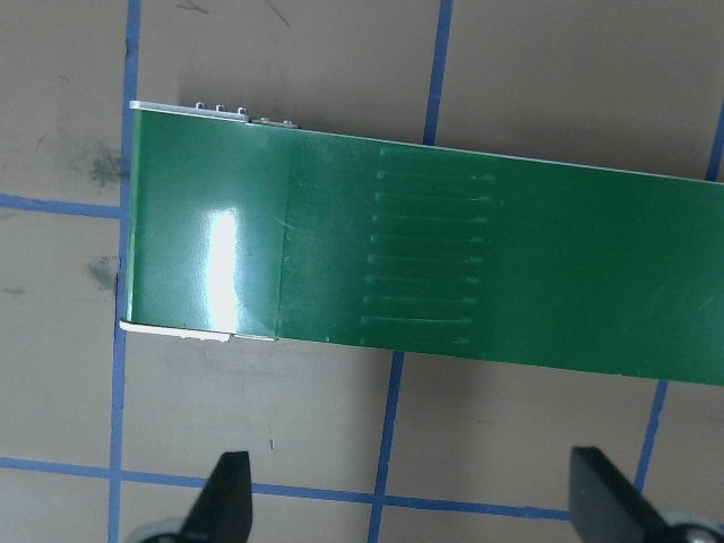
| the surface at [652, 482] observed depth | 19.3 inches |
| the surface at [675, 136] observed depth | 17.1 inches |
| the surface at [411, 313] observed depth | 15.1 inches |
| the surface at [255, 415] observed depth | 18.5 inches |
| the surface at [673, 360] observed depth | 15.7 inches |
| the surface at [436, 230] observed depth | 14.8 inches |
